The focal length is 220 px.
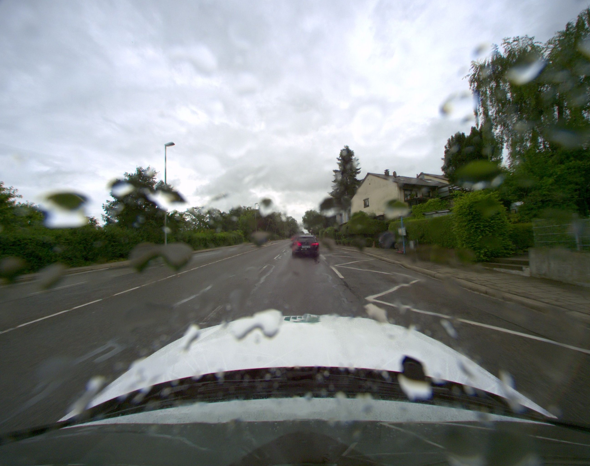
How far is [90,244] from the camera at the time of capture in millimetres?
15007

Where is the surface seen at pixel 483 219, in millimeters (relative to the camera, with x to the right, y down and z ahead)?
(6938, -480, 8011)

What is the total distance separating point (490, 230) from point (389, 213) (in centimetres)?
1646

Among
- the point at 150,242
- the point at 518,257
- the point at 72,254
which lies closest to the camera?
the point at 518,257

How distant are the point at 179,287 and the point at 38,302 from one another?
3.18 m

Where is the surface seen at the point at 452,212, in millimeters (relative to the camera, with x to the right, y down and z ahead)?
(6262, -824, 8669)

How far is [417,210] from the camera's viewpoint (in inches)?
806

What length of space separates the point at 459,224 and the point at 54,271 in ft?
65.8

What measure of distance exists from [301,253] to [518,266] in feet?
33.0

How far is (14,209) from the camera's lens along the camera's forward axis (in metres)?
12.4

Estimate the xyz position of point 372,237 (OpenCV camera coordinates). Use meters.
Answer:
(8.73, 0.46, 24.55)

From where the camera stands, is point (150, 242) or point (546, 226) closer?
point (546, 226)

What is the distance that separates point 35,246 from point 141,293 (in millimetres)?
11576

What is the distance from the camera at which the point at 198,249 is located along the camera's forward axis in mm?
29304

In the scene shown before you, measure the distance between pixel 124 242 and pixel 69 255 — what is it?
3911 mm

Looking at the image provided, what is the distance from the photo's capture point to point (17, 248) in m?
11.5

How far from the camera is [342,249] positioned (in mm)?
21625

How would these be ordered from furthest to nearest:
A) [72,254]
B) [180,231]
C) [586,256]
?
[180,231] > [72,254] > [586,256]

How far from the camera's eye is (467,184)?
20737mm

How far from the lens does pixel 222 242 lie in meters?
37.8

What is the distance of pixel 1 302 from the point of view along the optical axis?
5.93 metres

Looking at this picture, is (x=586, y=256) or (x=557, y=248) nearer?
(x=586, y=256)

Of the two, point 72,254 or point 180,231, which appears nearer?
point 72,254
